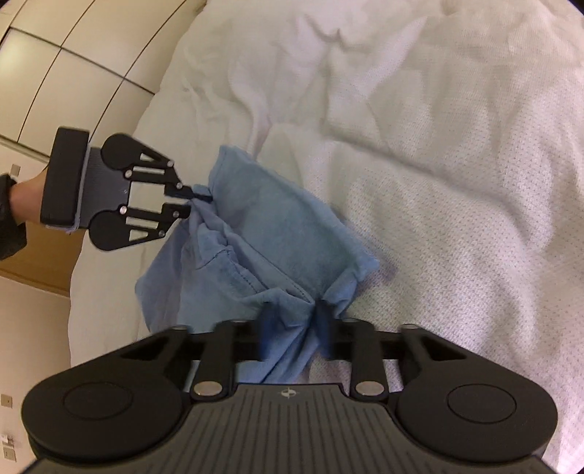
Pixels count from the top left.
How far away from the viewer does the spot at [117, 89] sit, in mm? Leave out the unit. 1253
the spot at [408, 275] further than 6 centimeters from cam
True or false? true
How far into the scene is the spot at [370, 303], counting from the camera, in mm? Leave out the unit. 153
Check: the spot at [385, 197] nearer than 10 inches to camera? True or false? true
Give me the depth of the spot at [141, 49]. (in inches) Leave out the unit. 46.7
